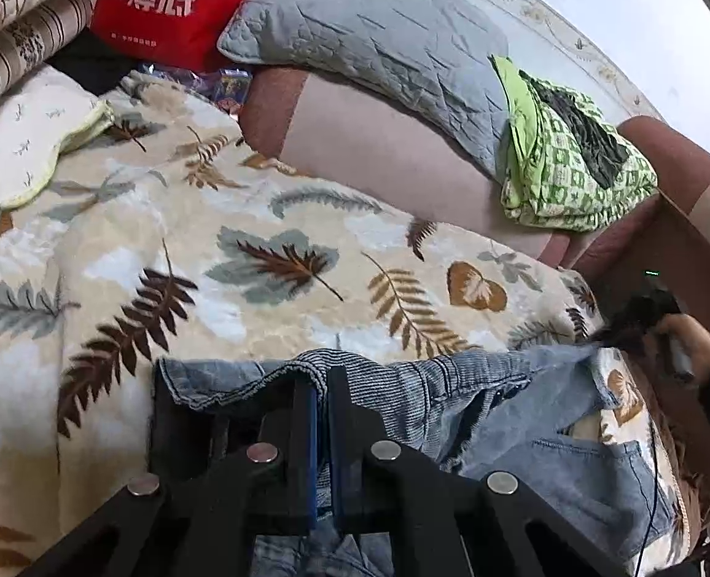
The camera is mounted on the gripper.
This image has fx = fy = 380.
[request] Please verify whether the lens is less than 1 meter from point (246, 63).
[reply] yes
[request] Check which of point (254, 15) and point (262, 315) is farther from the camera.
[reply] point (254, 15)
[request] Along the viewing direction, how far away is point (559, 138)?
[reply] 0.643 meters
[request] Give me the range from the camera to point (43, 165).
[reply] 0.293 meters
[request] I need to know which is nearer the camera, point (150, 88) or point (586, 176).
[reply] point (150, 88)
